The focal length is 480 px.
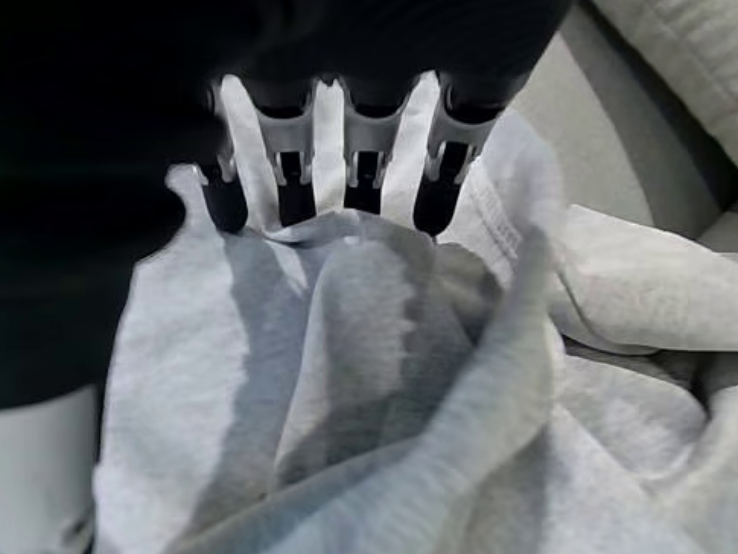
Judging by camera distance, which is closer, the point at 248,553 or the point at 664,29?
the point at 248,553

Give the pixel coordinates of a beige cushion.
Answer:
[729, 55]

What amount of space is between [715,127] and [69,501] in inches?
17.01

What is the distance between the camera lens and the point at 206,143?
62mm

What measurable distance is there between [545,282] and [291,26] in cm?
10.5

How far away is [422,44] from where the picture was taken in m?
0.079

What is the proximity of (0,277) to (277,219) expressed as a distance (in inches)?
5.25

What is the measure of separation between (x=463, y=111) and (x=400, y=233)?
0.138ft

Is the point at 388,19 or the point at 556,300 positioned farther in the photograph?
the point at 556,300

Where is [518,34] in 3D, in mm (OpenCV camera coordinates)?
(23, -37, 81)

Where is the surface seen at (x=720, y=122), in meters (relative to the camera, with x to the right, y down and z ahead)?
(0.235, -0.102, 0.357)

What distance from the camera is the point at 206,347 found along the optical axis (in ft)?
0.481

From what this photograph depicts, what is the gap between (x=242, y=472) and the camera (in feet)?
0.399

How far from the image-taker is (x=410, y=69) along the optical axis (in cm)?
8.5

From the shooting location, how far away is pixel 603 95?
0.426m

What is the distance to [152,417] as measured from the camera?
132mm

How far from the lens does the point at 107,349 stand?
5.9 cm

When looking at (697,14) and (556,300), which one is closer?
(556,300)
